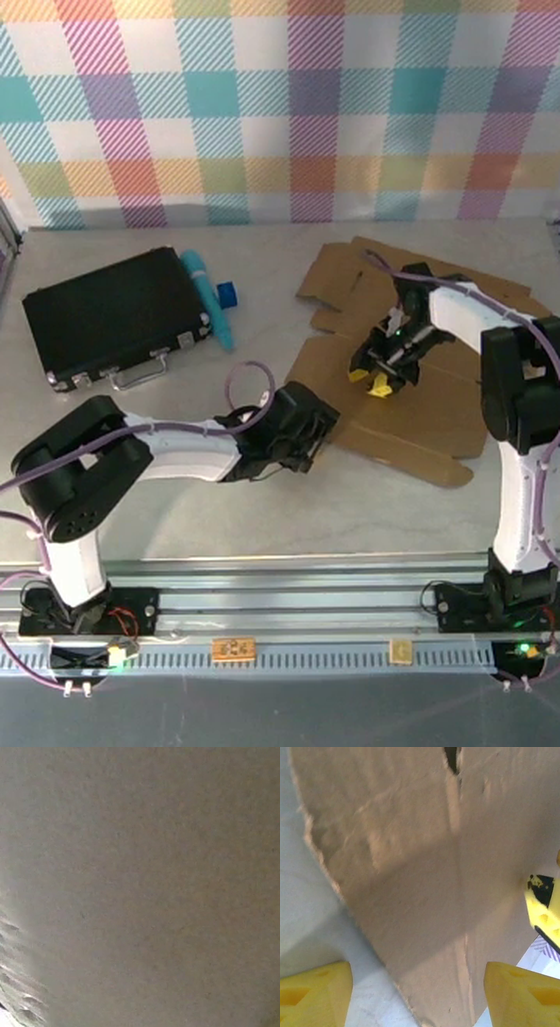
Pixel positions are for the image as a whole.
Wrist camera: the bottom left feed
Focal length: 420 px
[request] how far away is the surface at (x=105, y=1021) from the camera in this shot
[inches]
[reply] 6.1 in
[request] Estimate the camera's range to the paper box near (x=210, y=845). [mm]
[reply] 75 mm
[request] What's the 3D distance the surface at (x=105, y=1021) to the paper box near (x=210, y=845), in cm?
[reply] 10.2 cm
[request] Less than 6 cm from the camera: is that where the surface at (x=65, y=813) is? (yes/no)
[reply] No
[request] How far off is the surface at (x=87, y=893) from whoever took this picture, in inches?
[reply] 4.3 in
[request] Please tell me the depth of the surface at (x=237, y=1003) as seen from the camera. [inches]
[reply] 3.9 in
